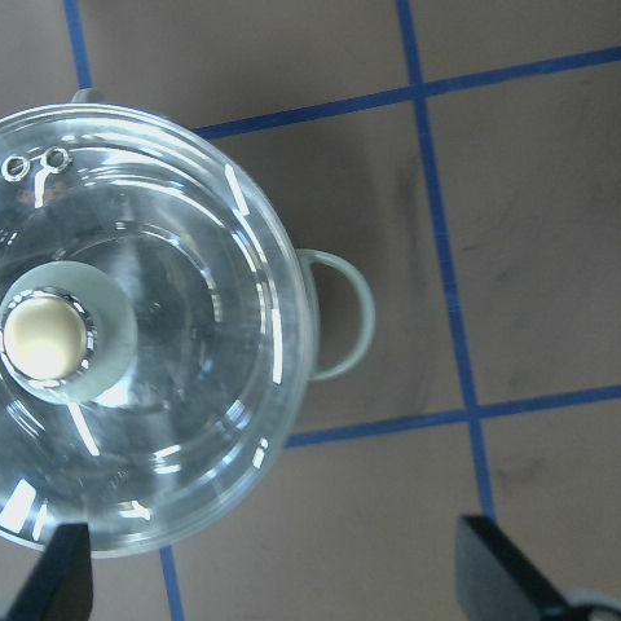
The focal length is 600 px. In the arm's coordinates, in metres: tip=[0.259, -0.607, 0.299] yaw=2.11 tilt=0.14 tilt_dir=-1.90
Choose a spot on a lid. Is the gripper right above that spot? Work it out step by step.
Lid: pixel (93, 342)
Spot straight below the gripper: (275, 423)
Offset right in the image: about -0.081 m
Offset up in the image: about 0.047 m
Image right, in the arm's axes = (cos(yaw), sin(yaw)) = (cos(2.11), sin(2.11)) = (-0.513, 0.858)
Image up, in the arm's axes = (-sin(yaw), cos(yaw)) = (-0.858, -0.513)
Move = offset right * image right + offset up * image up = -0.081 * (-0.513, 0.858) + 0.047 * (-0.858, -0.513) = (0.001, -0.094) m
Target = tip + move = (0.259, -0.607) + (0.001, -0.094) = (0.260, -0.701) m
Length of the move = sqrt(0.001^2 + (-0.094)^2) = 0.094 m
Lined up (within 0.02 m)? 0.094 >= 0.02, so no
